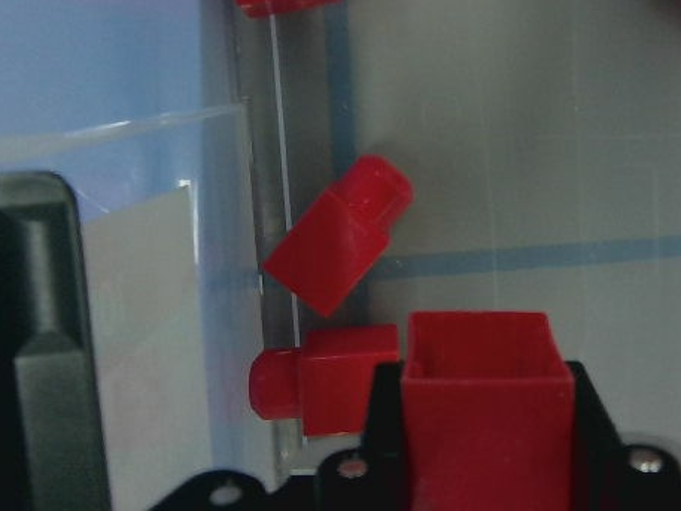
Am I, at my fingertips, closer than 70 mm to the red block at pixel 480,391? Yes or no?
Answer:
yes
